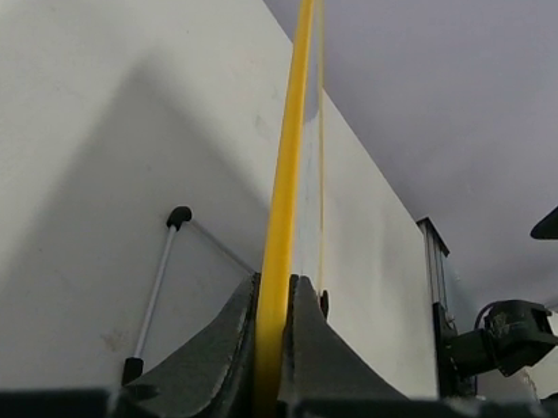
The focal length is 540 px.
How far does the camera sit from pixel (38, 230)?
29.6 centimeters

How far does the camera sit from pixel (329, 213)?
64.2 centimeters

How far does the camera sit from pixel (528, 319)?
70.4 centimeters

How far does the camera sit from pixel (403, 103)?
89.0 centimeters

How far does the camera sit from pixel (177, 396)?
7.1 centimeters

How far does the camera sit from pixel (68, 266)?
30.1 centimeters

